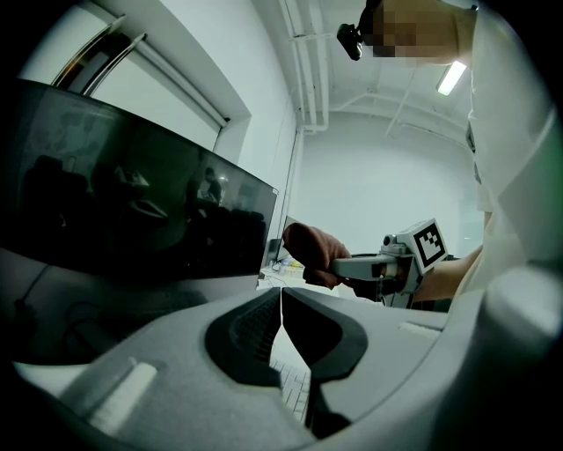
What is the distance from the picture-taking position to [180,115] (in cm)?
46.3

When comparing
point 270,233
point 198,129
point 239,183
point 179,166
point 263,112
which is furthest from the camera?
point 270,233

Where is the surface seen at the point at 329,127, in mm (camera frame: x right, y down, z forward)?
(877, -1731, 2013)

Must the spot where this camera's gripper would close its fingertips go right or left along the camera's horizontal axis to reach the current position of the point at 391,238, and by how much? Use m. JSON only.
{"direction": "right", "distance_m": 0.172}

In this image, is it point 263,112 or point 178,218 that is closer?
point 178,218

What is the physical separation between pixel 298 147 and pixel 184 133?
1633 millimetres

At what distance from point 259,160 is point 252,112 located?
34.4 cm

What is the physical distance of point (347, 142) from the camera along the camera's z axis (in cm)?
191.0

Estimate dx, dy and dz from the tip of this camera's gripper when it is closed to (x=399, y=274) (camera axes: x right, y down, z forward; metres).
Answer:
(0.166, 0.022, 0.038)

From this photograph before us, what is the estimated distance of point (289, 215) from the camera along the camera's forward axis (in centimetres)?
179.1

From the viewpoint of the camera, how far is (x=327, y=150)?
198.8 cm

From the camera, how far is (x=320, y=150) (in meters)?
2.018

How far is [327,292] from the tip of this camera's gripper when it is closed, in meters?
0.840

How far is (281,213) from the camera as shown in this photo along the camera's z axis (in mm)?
1732

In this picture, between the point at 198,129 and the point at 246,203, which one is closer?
the point at 246,203

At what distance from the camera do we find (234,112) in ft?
2.196

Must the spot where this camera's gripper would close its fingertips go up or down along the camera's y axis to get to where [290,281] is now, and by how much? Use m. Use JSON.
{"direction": "down", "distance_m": 0.360}

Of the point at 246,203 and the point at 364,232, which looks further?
the point at 364,232

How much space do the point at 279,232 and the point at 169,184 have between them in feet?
5.288

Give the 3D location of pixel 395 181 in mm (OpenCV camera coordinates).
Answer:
(1805, -649, 1659)

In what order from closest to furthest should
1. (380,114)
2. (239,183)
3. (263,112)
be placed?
(239,183) → (263,112) → (380,114)

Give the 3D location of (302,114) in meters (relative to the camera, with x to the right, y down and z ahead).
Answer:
(0.317, -1.612, 1.644)

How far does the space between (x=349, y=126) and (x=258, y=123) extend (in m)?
2.073

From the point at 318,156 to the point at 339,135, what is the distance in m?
0.580

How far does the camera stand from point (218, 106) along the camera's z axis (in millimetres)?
608

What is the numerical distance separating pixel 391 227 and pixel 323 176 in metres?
1.302

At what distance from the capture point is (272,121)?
3.310 feet
